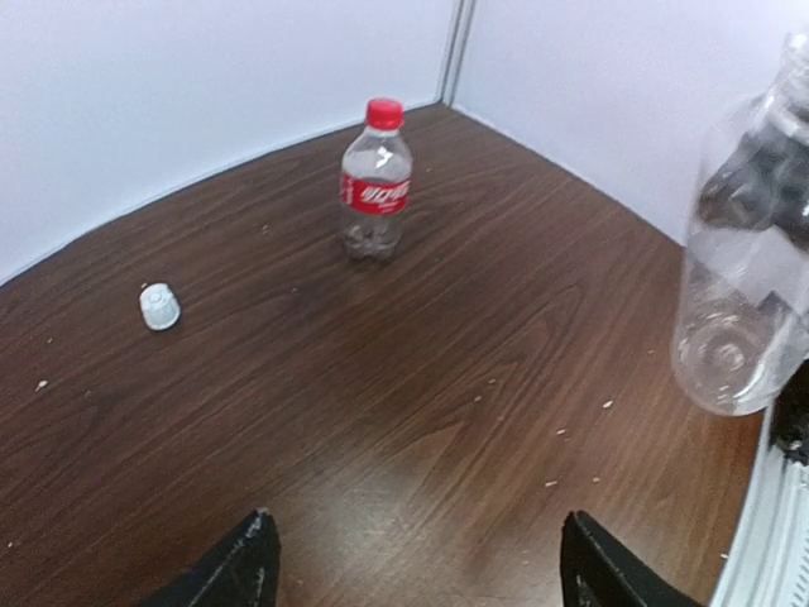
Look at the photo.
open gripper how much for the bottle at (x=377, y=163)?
The span of the bottle at (x=377, y=163) from edge to edge is 58 millimetres.
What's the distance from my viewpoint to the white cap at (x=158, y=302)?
The distance between the lens and the white cap at (x=158, y=302) is 319 millimetres.
